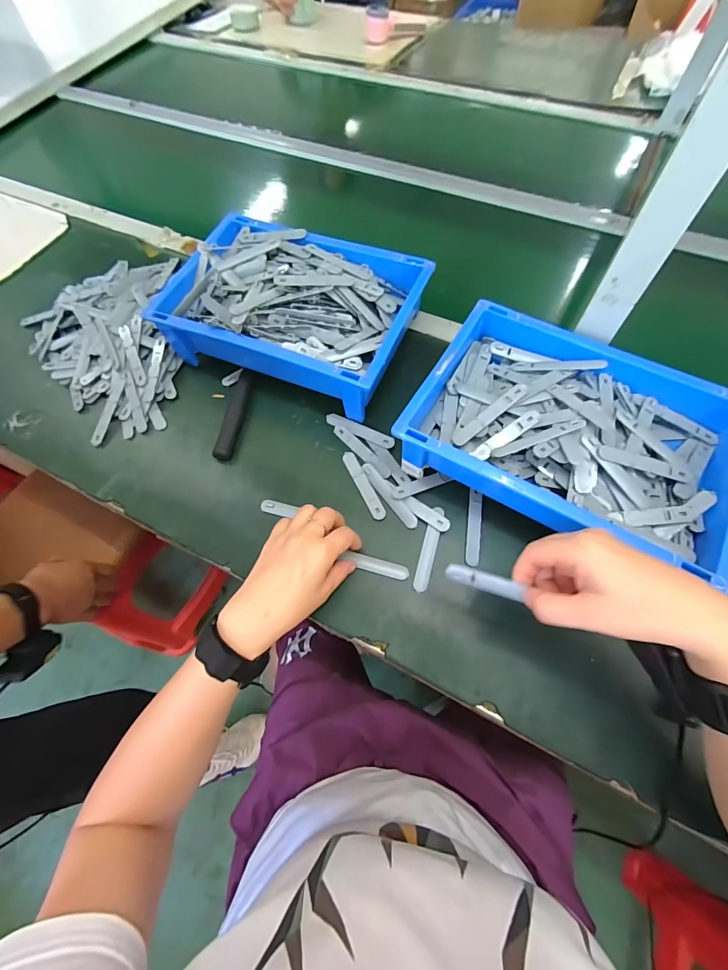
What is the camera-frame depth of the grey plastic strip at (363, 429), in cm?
47.5
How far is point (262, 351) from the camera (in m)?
0.453
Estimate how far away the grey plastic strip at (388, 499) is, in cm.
43.4
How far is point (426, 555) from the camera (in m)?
0.408
